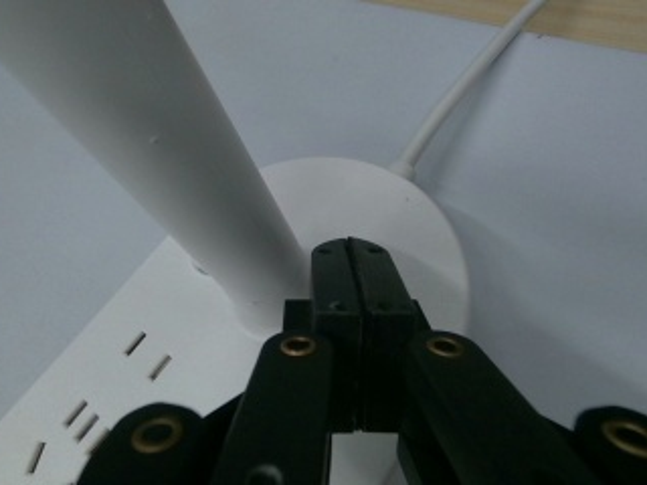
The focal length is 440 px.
Judge whether the surface at (425, 411) lies more than 0.1 m away from the camera.

No.

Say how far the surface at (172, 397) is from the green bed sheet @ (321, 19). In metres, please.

Not in this picture.

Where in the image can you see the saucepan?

No saucepan visible.

please estimate depth for the surface at (275, 33)
In metres, please.

0.250

Can the camera see the stem right now?

Yes.

